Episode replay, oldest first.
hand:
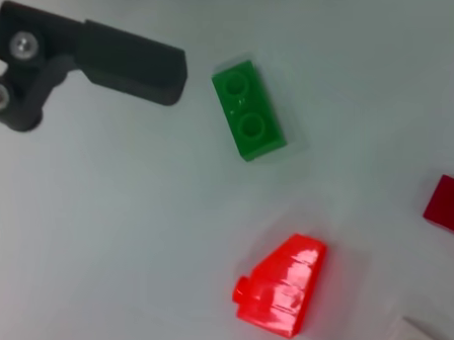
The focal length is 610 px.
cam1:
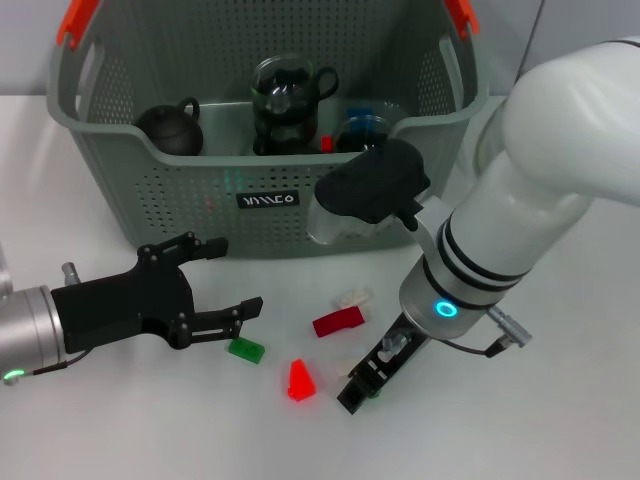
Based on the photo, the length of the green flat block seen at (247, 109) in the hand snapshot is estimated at 3.3 cm.
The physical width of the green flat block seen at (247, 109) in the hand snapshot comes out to 1.6 cm.
